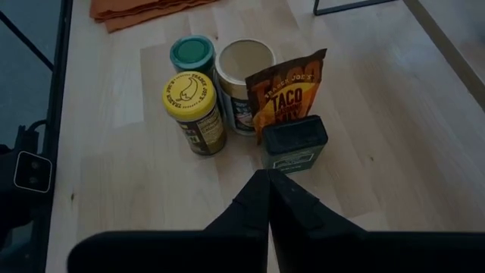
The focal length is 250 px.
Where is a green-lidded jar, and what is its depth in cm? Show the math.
Pixel: (191, 54)
Edges: (170, 52), (215, 54)
Span in the image = sqrt((215 - 170)^2 + (54 - 52)^2) = 45 px
Physical span: about 4.7 cm
Depth = focal length * physical span / span in the image = 250 * 4.7 / 45 = 26.1 cm
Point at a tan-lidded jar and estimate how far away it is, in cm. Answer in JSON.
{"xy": [244, 64], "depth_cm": 23.5}
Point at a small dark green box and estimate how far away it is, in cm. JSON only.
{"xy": [295, 142], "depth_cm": 22.9}
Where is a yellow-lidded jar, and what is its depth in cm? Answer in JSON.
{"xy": [191, 107], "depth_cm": 21.8}
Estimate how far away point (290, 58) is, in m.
0.375
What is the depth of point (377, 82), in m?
0.349
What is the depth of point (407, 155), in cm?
30.2
